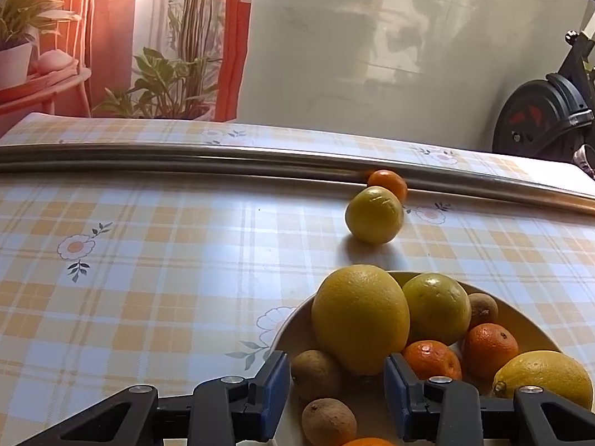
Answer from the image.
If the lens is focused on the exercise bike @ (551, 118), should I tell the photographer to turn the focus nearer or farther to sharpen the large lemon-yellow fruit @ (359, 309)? nearer
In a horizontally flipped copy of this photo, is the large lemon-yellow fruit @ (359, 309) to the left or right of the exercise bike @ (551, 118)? right
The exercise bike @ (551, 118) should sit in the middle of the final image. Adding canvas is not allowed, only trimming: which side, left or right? left
